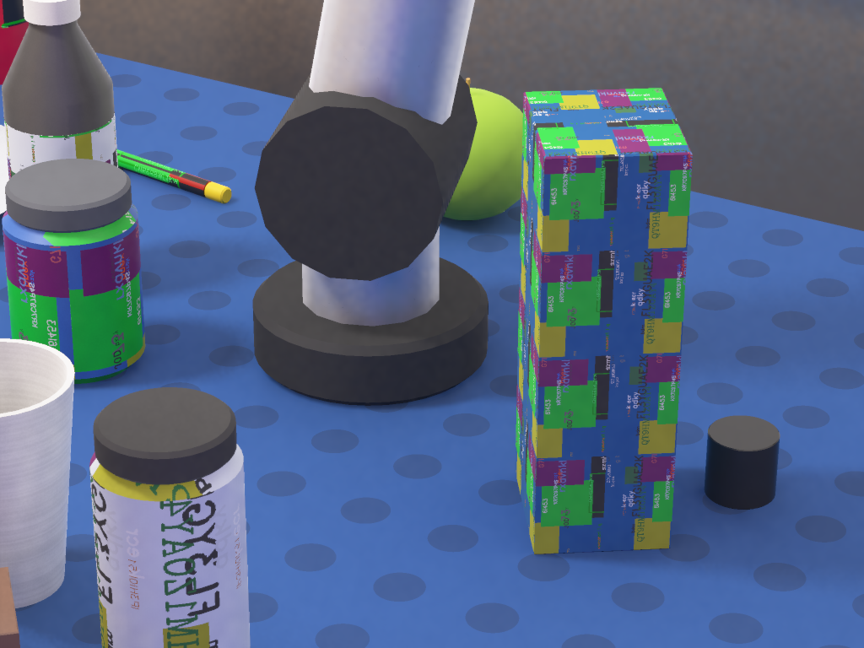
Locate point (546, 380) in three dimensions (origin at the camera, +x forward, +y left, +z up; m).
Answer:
(1.107, -0.051, -0.025)

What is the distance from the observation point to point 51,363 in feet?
3.628

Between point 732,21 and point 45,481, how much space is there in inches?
33.76

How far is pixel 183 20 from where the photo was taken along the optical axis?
2.057 meters

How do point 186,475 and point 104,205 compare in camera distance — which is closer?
point 186,475

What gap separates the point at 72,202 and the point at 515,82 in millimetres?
714

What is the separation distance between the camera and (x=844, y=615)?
110.6 centimetres

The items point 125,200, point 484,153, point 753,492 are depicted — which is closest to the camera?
point 753,492

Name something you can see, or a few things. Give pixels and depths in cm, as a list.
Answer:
- cylinder [742,462]: 117.4 cm
- box [600,317]: 109.5 cm

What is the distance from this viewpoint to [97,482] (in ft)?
3.269

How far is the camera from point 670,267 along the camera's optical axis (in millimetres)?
1087

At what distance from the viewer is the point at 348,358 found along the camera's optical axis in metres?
1.260

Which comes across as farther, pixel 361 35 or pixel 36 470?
pixel 361 35

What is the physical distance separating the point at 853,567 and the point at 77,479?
0.377 m

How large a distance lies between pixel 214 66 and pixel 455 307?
2.660ft

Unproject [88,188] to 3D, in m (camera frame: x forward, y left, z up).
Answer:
(1.267, 0.177, 0.070)

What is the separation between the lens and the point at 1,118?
1.619 metres

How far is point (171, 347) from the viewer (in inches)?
52.49
